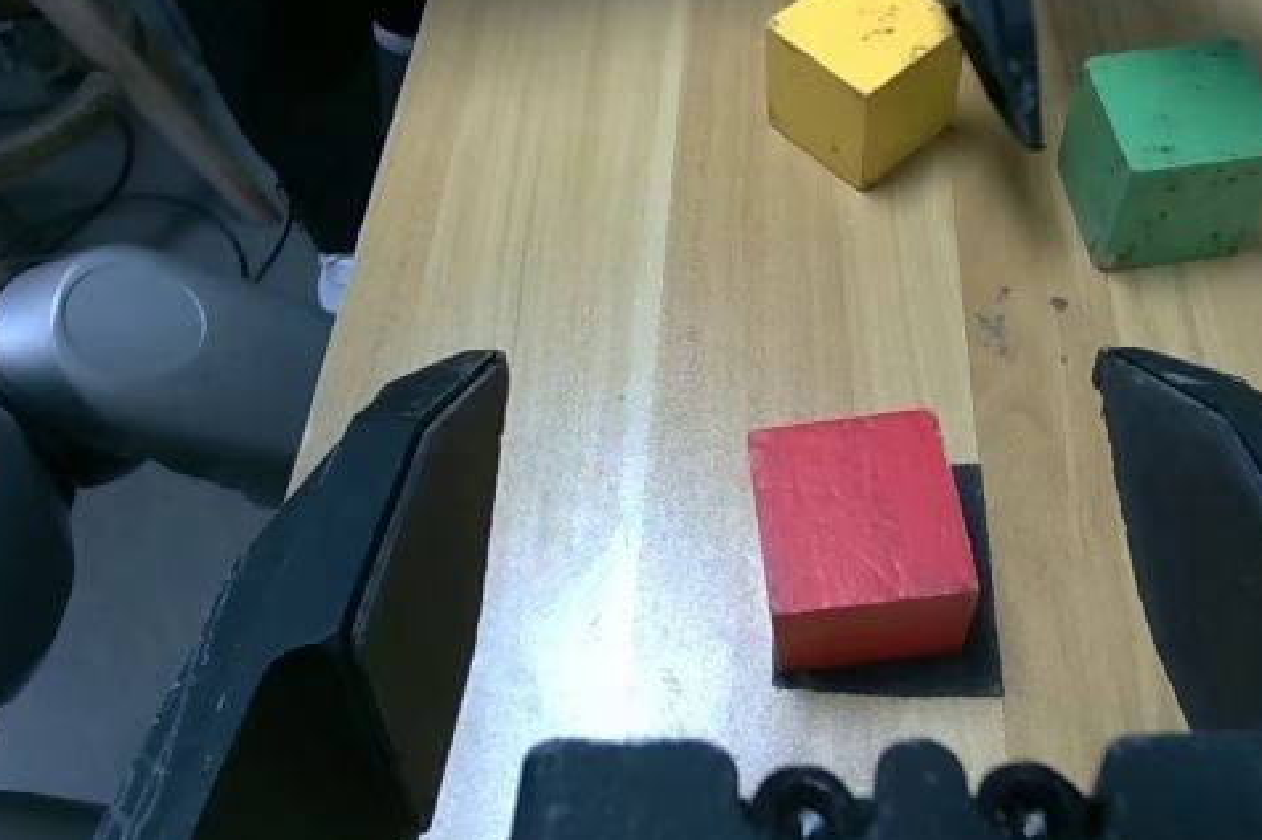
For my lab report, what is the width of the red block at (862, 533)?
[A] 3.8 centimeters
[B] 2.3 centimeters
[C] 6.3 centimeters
A
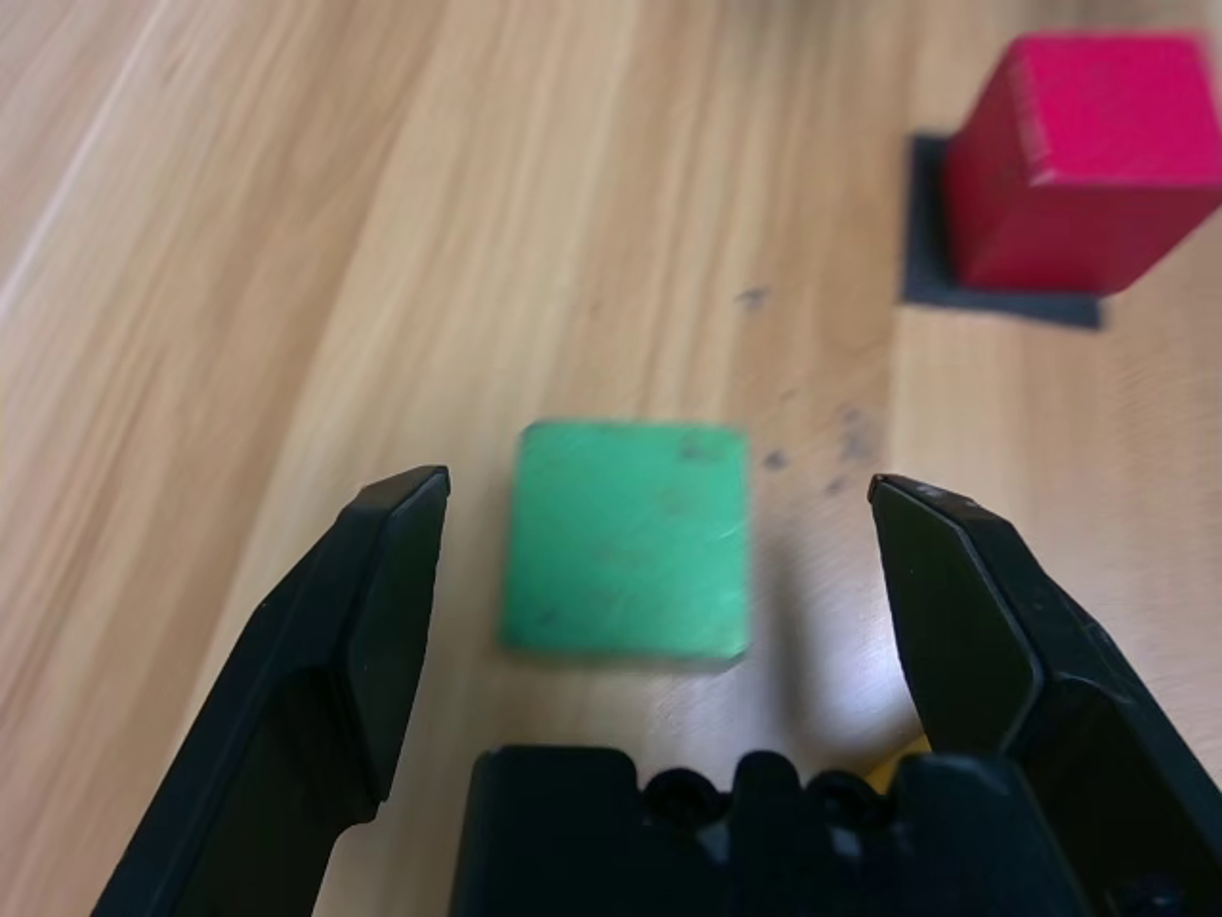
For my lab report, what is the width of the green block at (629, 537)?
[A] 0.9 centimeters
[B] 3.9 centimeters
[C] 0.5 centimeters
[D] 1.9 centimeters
B
